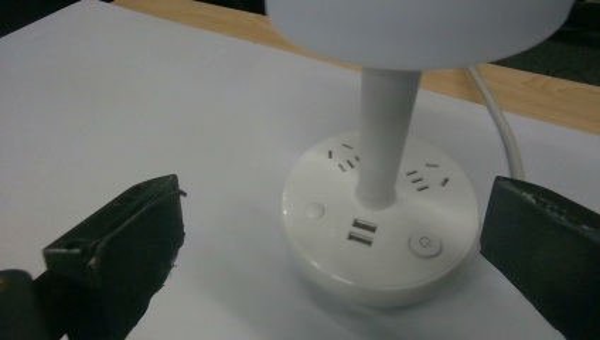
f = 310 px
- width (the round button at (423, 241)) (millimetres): 16
